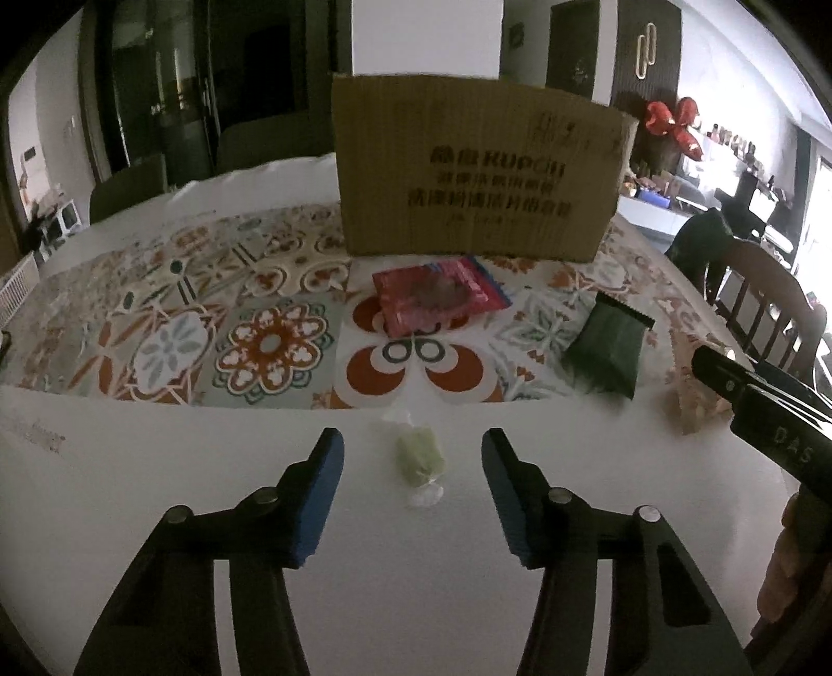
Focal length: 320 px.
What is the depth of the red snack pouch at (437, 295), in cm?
20.9
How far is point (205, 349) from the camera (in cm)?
18.5
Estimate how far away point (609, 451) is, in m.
0.139
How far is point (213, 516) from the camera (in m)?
0.063
